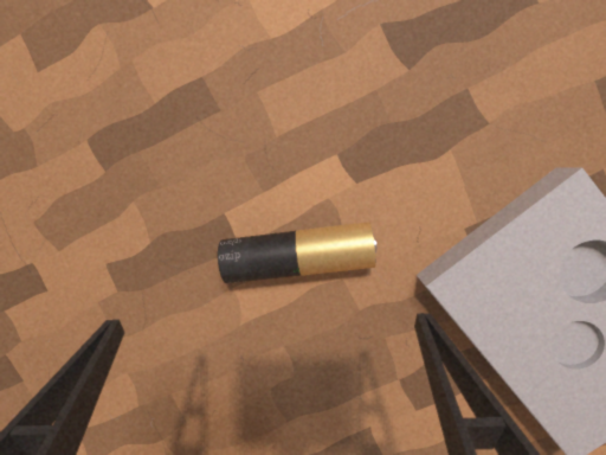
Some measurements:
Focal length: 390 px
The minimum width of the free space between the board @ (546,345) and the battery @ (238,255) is 2.2 cm.
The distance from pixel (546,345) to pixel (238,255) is 14.1 cm.
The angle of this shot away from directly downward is 10°.
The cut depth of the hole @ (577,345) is 0.4 cm.
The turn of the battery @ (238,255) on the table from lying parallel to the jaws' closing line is 6°.
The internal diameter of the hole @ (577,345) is 2.2 cm.
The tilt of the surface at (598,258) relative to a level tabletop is 0°.
